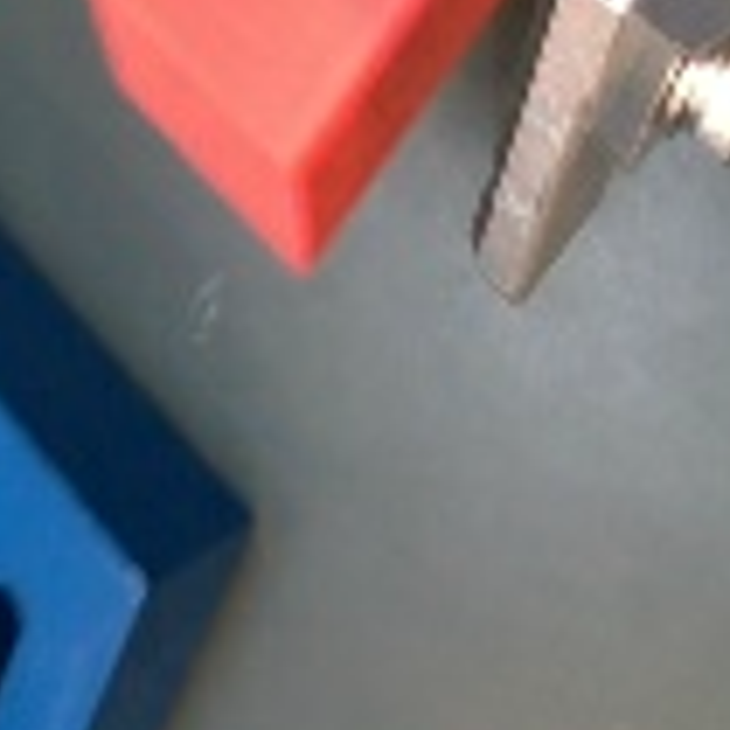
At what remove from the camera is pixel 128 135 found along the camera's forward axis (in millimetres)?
285

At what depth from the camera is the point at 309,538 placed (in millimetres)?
276

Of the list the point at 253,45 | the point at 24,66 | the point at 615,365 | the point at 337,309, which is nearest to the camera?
the point at 253,45

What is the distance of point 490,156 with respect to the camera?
248 mm

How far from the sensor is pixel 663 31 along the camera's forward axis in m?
0.11

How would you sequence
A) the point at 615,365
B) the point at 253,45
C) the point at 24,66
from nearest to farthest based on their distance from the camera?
1. the point at 253,45
2. the point at 615,365
3. the point at 24,66

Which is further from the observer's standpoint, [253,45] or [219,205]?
[219,205]

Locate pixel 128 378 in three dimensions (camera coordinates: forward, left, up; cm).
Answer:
(29.1, 6.4, -0.3)

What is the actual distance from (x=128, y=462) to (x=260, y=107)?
13.7 cm

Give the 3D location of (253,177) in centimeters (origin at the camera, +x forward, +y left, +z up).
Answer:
(15.0, 1.5, 2.0)

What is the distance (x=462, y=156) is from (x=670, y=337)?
0.05 meters

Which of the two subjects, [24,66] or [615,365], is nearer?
[615,365]

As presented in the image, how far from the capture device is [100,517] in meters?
0.24

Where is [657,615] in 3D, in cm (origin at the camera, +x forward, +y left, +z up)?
(24.5, -6.0, -3.8)

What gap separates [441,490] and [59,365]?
0.10 m

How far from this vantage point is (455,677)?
0.26 metres

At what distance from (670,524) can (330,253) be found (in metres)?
0.09

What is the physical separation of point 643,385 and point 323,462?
0.08 meters

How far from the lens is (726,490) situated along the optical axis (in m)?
0.24

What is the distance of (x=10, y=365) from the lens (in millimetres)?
262

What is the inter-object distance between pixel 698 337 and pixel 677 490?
2.4 cm

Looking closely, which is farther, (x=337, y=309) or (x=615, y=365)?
(x=337, y=309)

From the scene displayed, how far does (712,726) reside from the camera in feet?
0.80
